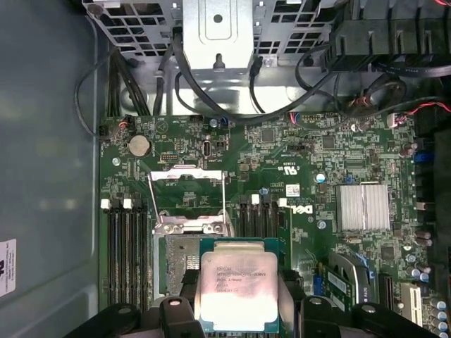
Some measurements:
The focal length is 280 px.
The real-world width of the finned silver heatsink near (362,204) is close to 5 cm.
